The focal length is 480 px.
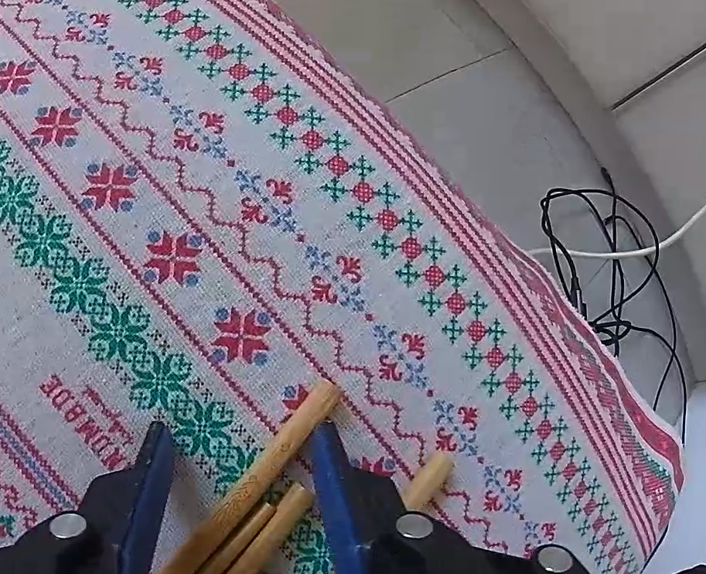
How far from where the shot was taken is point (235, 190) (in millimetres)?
134

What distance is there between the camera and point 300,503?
0.397 feet

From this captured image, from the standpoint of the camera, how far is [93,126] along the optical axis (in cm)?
12.3

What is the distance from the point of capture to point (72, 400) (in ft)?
0.354

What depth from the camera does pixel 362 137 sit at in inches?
5.96

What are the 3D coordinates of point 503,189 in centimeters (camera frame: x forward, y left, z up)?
(51.9, -17.4, 11.0)

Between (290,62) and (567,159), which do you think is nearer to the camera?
(290,62)

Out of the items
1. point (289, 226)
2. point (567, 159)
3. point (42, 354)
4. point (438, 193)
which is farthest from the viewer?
point (567, 159)

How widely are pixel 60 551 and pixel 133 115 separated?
122mm

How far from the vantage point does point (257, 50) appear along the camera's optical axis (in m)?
0.147

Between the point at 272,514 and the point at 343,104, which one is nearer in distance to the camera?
the point at 272,514

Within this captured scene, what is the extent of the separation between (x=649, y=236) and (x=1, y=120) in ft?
2.331

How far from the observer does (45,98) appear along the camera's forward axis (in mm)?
119

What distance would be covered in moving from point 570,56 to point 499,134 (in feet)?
0.479

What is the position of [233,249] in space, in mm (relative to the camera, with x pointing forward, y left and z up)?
(131, 33, 11)

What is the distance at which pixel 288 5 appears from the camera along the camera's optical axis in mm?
477
